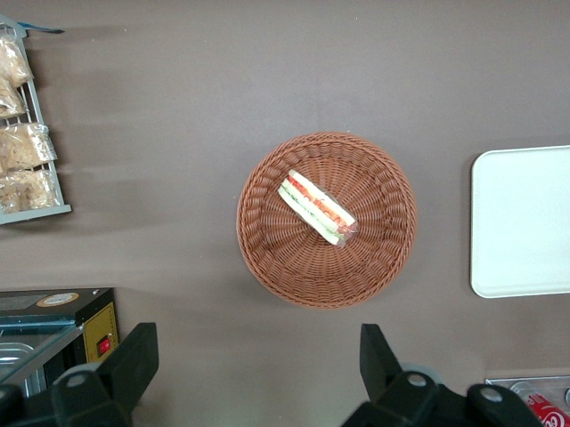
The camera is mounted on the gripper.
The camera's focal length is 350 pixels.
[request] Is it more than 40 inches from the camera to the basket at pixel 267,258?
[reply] no
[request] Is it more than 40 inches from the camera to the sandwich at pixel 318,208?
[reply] no
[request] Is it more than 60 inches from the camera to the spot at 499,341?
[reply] no
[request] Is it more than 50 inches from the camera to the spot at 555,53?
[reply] no
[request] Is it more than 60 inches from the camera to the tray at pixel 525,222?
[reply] no
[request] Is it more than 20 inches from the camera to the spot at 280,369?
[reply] yes
